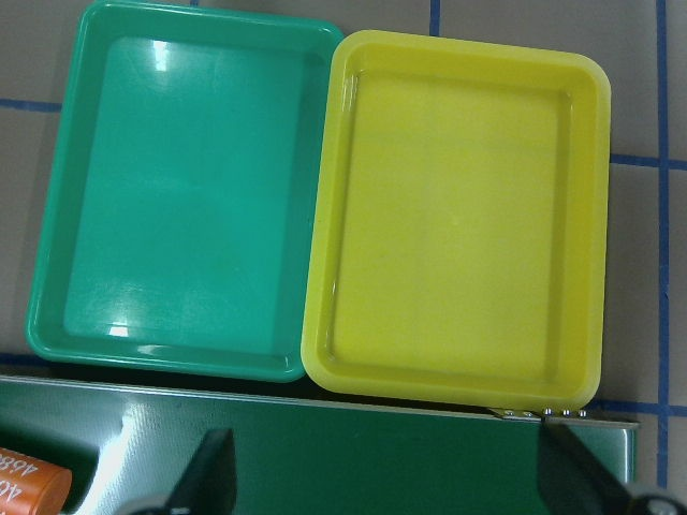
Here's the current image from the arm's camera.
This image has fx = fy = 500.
Query: Trimming one side off the image so that the part of the yellow tray at x=458, y=254 is cut out, which side goes, the left or right?
Result: right
Query: Once the photo is flipped left to right, which side of the frame holds the yellow tray at x=458, y=254, left or right?
Result: left
Query: Say someone nudges the orange cylinder at x=34, y=485 straight toward the middle of the picture. Would it slide right or left?
Result: right
